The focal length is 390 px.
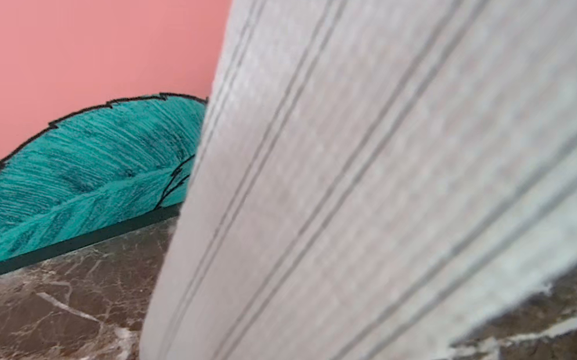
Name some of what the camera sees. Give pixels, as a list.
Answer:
- white cloth [449, 168]

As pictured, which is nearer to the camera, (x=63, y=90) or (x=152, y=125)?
(x=63, y=90)

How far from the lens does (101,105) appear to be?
23.6 centimetres

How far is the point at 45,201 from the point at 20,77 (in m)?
0.077

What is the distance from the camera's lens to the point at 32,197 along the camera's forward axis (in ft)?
0.767

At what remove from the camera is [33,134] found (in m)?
0.219

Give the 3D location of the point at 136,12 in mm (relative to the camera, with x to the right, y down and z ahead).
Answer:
(-89, -90, 227)

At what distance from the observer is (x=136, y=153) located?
0.263 meters

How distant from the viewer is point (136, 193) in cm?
27.8

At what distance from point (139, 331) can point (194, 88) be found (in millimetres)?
156

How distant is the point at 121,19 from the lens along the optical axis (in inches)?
8.79

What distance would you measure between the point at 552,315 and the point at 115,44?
0.899ft

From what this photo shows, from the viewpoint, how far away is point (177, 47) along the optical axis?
0.818 feet

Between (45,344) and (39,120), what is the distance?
0.408ft

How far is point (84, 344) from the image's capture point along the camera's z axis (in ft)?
0.576

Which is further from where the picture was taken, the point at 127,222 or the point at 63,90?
the point at 127,222

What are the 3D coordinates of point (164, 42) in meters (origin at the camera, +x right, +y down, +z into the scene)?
(-0.078, -0.079, 0.243)
